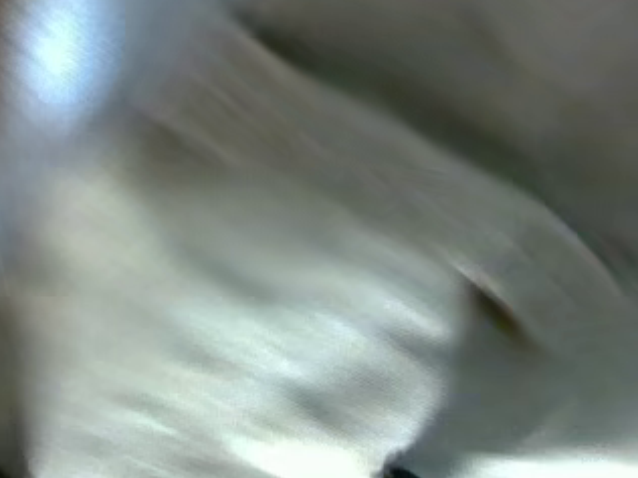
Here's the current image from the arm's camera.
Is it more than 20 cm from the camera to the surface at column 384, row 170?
No.
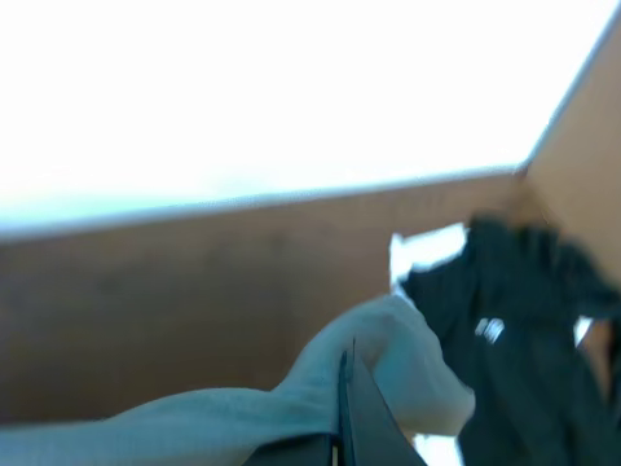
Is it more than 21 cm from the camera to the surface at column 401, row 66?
Yes.
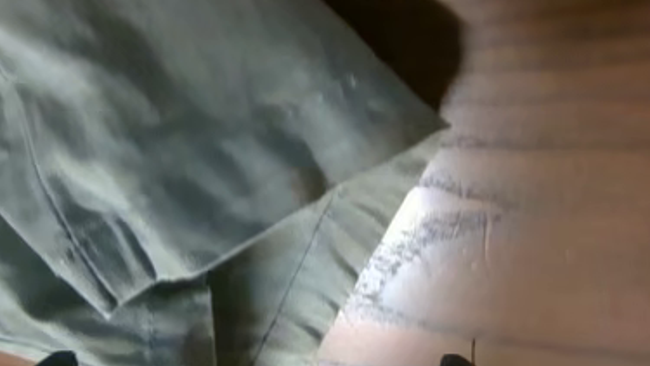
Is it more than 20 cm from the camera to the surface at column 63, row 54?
No.
